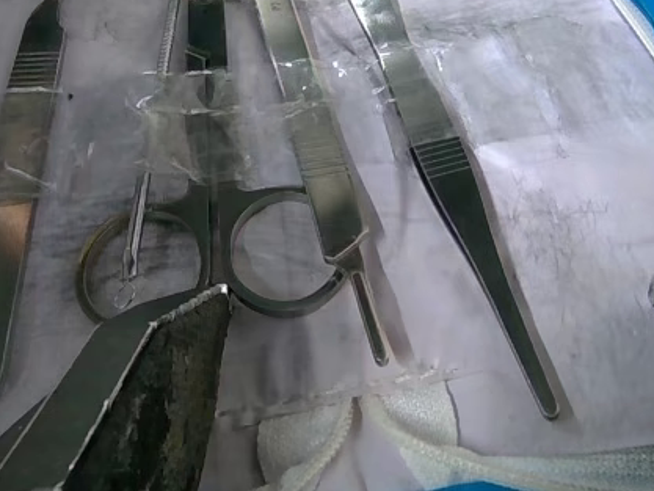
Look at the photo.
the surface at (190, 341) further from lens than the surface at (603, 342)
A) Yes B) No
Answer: B
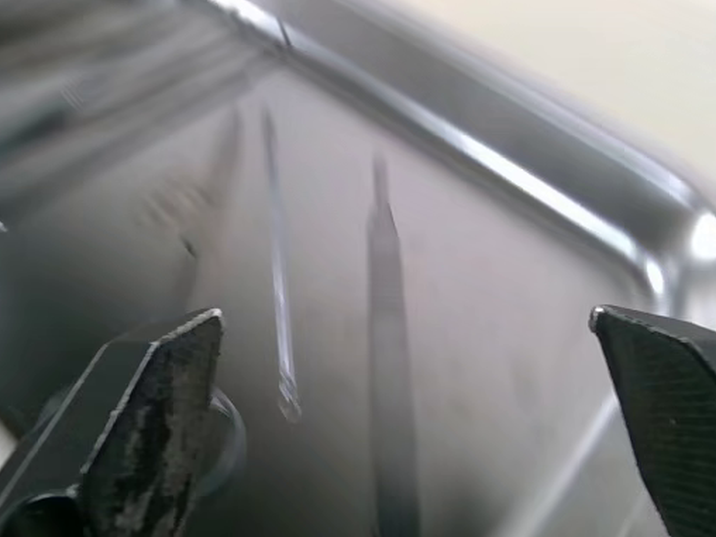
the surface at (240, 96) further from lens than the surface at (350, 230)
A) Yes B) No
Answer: A
